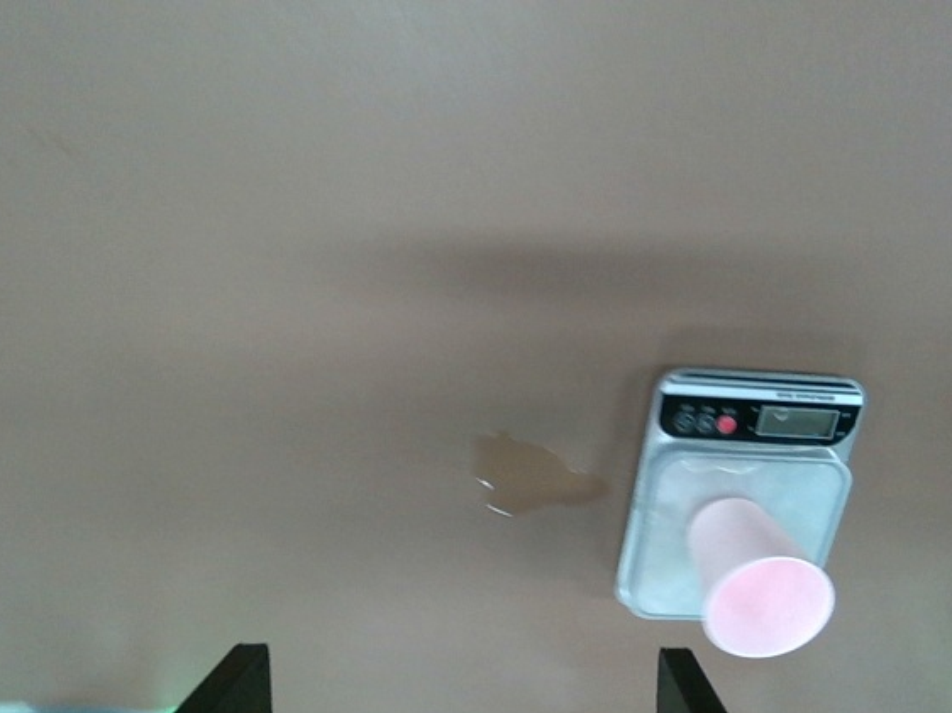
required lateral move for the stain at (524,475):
right
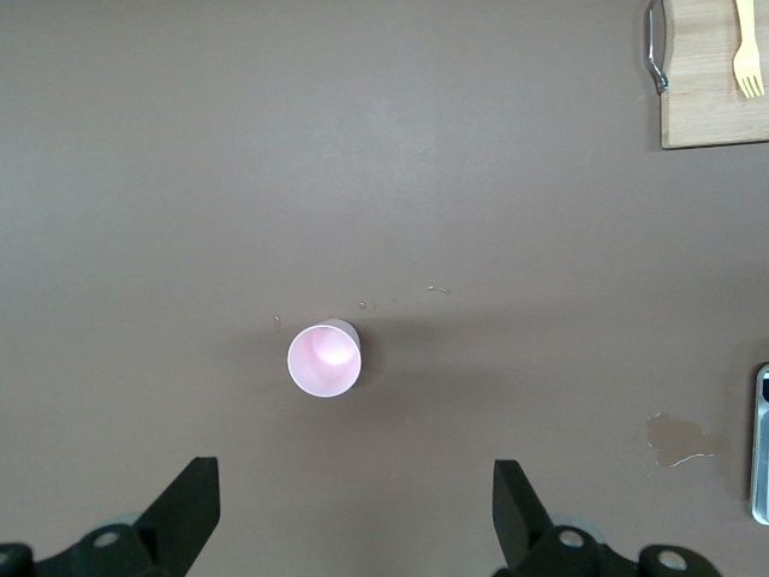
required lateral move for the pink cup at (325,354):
left
